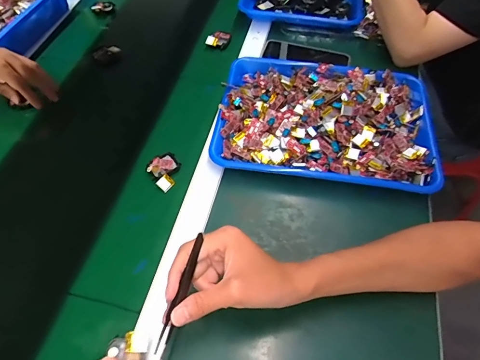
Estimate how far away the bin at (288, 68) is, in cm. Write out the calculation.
Endpoints: (210, 139), (443, 169)
Real size: about 36.9 cm
Apparent size = sqrt((443 - 210)^2 + (169 - 139)^2) = 235 px
Focal length: about 360 px
Depth = focal length * real size / apparent size = 360 * 36.9 / 235 = 56.5 cm
